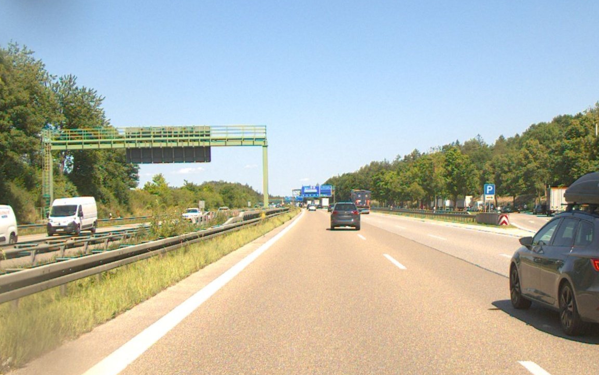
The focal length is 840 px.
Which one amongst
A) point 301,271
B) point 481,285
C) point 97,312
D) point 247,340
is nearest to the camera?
point 247,340

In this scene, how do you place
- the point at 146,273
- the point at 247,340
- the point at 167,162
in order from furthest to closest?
the point at 167,162, the point at 146,273, the point at 247,340

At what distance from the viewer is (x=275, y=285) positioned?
16776 mm

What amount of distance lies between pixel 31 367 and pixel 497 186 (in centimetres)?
6463

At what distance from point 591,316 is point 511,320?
8.92 ft

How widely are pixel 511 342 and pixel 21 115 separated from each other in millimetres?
64878

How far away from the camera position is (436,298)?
1450 cm

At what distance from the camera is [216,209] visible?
48.5 m

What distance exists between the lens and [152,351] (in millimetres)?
9170

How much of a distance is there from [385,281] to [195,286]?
4146 mm

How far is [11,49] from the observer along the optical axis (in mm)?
79777

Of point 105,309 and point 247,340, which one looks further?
point 105,309

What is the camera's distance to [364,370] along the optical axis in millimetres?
8143

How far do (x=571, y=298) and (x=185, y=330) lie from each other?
477cm

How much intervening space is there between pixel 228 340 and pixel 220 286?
6.79 m

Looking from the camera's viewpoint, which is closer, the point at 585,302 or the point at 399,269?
the point at 585,302

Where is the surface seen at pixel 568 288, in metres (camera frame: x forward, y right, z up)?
(9.97, 3.25, -1.16)

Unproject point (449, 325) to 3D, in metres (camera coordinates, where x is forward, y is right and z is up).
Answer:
(11.25, 2.03, -1.79)

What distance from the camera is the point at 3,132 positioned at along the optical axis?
228 feet

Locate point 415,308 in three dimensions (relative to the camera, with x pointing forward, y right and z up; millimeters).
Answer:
(13148, 1841, -1816)

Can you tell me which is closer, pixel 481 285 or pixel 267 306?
pixel 267 306

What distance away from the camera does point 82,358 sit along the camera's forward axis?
882cm

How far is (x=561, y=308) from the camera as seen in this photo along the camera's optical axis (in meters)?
10.1
